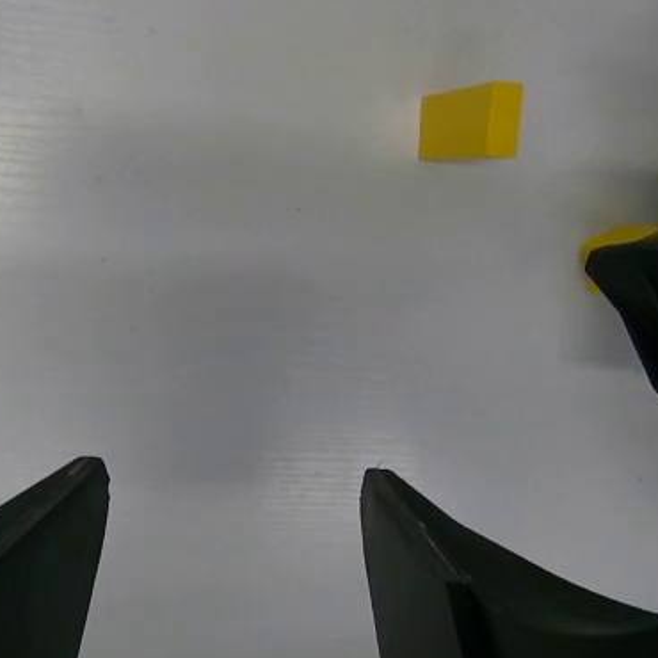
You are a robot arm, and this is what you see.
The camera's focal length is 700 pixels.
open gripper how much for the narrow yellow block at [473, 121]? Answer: approximately 2.6 cm
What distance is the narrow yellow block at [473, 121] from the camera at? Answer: approximately 24.9 cm
